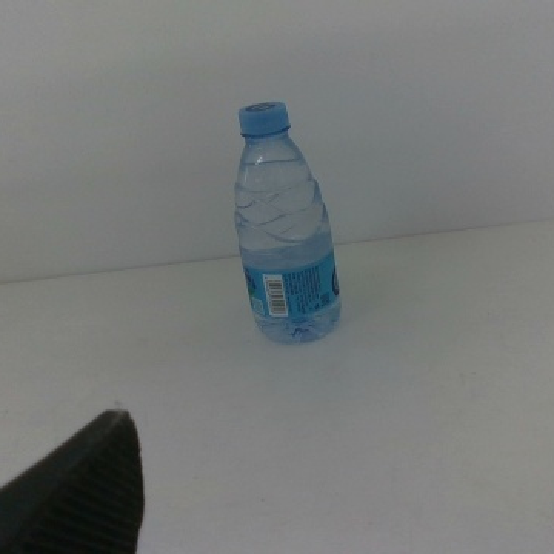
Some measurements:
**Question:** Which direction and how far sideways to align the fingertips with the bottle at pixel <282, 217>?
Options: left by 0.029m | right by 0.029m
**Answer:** left by 0.029m

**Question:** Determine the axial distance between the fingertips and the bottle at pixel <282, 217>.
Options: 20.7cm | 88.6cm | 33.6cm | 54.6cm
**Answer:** 33.6cm

